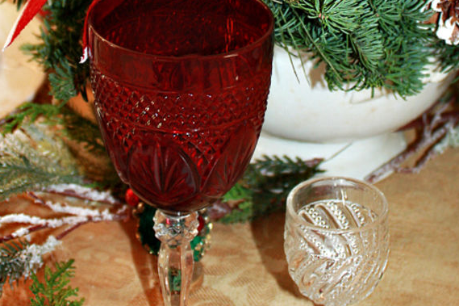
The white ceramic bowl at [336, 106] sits 88.2 centimeters from the camera.
